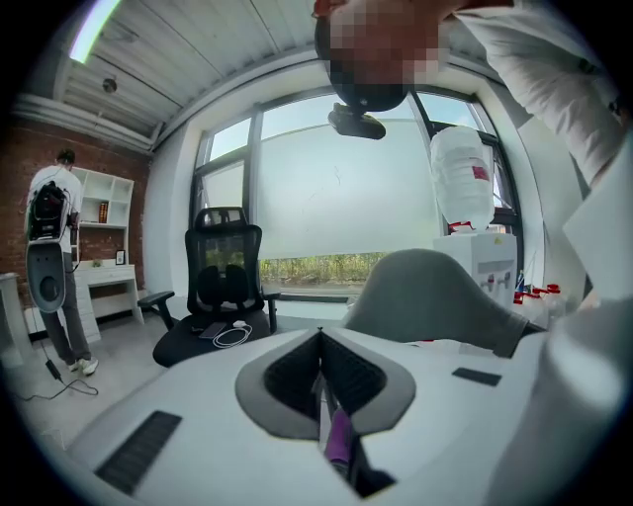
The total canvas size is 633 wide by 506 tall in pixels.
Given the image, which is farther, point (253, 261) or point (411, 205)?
point (411, 205)

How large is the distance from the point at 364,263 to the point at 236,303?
0.972 meters

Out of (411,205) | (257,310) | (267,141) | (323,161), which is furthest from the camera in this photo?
(267,141)

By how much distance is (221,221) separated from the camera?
87.3 cm

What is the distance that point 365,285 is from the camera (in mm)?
389

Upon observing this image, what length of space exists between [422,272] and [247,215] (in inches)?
53.00

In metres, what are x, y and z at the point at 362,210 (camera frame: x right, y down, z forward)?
(0.353, -0.328, 1.117)

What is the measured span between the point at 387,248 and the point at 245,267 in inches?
40.05

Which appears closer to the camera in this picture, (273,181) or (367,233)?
(367,233)

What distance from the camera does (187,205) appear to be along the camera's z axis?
1.424m

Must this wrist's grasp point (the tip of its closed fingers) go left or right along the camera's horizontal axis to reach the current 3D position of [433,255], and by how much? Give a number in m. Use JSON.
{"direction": "right", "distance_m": 0.330}

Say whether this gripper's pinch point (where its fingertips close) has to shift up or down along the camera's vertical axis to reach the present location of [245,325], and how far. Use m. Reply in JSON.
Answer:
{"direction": "down", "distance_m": 0.296}

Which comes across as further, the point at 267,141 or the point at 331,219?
the point at 267,141

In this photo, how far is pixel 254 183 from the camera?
130.2 centimetres

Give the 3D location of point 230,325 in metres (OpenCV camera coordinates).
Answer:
(-0.437, 0.369, 0.649)

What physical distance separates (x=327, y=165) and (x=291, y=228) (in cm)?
63.3

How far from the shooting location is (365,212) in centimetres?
111.2

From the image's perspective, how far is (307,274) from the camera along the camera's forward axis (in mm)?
1286

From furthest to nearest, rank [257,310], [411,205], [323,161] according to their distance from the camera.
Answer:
[323,161]
[411,205]
[257,310]

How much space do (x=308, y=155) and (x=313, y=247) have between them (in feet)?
2.748

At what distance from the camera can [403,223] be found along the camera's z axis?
1045mm

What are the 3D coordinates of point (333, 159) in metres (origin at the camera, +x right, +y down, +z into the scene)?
(0.140, -0.802, 1.154)

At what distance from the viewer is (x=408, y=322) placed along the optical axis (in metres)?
0.353

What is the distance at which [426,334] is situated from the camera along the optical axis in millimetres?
336

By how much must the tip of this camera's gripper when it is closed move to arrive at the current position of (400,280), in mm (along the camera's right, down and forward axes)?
(220, 22, 268)

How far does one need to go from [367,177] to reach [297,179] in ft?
1.969

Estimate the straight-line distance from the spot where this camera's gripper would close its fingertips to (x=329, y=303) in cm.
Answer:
105.5
